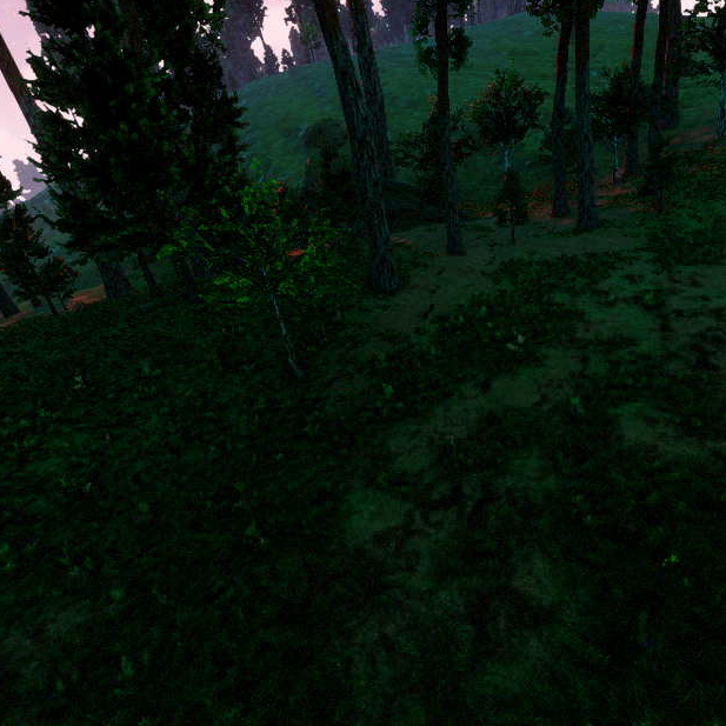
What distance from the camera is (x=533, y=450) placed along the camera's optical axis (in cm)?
664

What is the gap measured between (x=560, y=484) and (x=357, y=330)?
28.9 feet

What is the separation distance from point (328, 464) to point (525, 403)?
4374 mm

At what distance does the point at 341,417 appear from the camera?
933 centimetres

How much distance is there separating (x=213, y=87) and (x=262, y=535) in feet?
113

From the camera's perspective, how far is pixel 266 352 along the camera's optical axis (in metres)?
12.9

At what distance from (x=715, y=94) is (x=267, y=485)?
2221 inches

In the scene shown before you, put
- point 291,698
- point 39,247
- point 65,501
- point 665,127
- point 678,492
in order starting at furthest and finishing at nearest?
1. point 665,127
2. point 39,247
3. point 65,501
4. point 678,492
5. point 291,698

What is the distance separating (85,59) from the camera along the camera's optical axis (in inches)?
414

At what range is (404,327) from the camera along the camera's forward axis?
509 inches

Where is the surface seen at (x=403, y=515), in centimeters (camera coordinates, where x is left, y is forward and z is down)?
(-65, 610, 247)

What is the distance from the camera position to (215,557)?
634cm

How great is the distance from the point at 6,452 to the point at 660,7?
35.6 metres

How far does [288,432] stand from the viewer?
9.35 meters

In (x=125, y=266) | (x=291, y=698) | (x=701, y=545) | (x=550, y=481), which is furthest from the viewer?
(x=125, y=266)

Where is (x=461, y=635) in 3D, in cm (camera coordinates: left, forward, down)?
(-110, 419, 302)

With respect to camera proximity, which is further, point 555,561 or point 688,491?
point 688,491

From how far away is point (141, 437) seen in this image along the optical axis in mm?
10043

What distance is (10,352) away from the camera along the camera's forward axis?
51.7ft

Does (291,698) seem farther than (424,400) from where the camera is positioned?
No

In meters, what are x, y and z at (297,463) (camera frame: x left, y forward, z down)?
(1.43, 8.22, 2.18)

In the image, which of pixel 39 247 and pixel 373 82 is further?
pixel 373 82

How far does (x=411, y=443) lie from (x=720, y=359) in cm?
643
